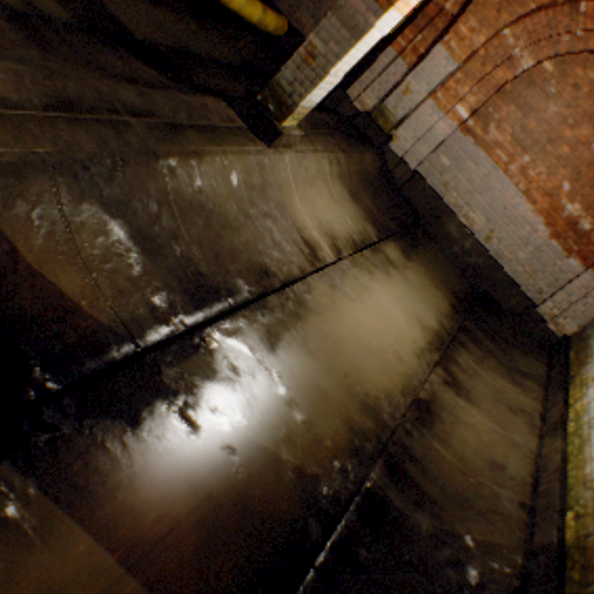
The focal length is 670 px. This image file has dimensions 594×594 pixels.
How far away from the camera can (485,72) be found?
424 inches

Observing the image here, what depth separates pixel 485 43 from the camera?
1056cm

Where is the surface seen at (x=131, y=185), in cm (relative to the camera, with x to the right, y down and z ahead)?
(-120, -81, 488)

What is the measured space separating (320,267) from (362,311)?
2.51 ft

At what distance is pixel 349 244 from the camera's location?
8.24 m

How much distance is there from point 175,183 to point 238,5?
276 inches

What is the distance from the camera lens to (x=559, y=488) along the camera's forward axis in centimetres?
611

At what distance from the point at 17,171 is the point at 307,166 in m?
4.62

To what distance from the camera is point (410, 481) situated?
546 cm

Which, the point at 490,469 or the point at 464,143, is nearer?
the point at 490,469

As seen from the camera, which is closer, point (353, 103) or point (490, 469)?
point (490, 469)

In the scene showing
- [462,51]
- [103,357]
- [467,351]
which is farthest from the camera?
[462,51]

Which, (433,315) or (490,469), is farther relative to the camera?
(433,315)

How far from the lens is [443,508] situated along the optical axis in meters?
5.45

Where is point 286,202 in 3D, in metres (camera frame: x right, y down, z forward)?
(-0.11, -1.03, 7.31)

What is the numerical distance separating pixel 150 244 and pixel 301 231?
2.65m

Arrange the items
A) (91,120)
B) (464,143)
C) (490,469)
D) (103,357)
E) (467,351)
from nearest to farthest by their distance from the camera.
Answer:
1. (103,357)
2. (91,120)
3. (490,469)
4. (467,351)
5. (464,143)

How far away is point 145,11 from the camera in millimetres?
8909

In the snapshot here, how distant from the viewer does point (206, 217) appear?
5.73m

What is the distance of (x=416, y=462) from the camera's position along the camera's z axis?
5754 millimetres

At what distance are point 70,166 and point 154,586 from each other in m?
2.59

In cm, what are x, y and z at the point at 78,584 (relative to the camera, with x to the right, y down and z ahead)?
(-98, 129, 305)

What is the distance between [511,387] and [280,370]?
4272 mm
